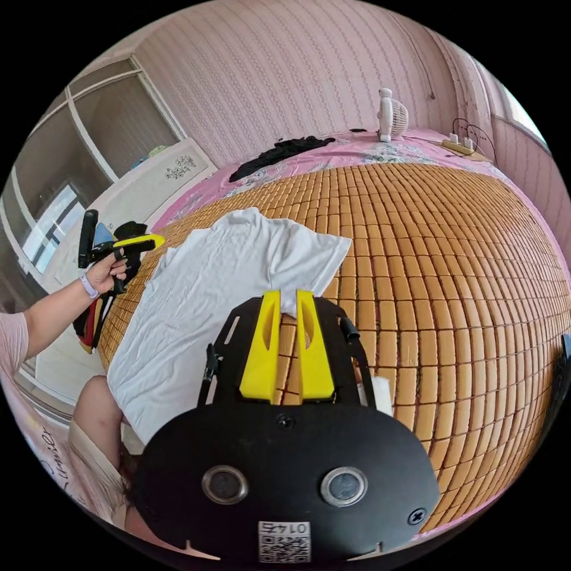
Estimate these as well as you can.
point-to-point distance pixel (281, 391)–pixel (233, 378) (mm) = 150
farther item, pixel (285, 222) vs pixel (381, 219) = pixel (285, 222)
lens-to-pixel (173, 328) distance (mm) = 317
